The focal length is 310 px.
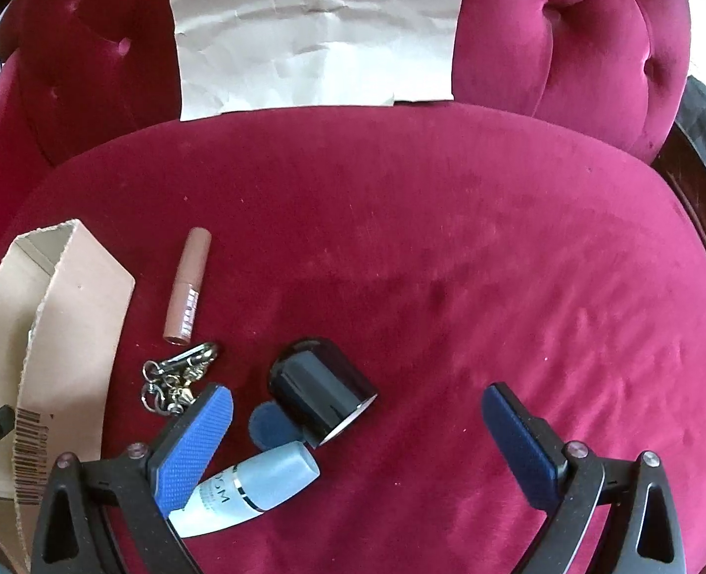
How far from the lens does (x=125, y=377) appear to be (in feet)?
0.467

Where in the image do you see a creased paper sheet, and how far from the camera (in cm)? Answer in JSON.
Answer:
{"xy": [315, 38], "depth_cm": 23.4}

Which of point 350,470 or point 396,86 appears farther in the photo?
point 396,86

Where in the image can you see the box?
[78,310]

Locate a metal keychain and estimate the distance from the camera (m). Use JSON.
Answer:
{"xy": [177, 380], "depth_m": 0.139}

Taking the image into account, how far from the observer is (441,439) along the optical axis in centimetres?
12.8

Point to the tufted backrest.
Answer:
[588, 43]

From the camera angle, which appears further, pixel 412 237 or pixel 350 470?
pixel 412 237

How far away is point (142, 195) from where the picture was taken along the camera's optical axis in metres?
0.216

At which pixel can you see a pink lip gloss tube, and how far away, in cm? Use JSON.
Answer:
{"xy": [187, 286], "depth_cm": 15.6}

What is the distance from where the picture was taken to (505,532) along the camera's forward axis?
10.1 cm

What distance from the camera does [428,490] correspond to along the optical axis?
0.117 meters

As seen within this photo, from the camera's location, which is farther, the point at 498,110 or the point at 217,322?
the point at 498,110

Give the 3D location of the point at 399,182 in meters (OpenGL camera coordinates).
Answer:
(0.032, 0.074, -0.204)

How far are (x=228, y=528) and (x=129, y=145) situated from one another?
1.311 ft

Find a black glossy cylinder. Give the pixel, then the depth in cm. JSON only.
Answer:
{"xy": [320, 394], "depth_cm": 10.8}

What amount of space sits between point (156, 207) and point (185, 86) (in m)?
0.179

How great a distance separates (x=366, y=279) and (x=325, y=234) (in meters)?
0.040

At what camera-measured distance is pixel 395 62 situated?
248 mm

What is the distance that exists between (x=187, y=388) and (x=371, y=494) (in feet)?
0.351

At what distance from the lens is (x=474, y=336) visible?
0.495ft

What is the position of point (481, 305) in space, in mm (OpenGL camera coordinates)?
(71, -10, -159)

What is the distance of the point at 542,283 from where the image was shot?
0.536 feet
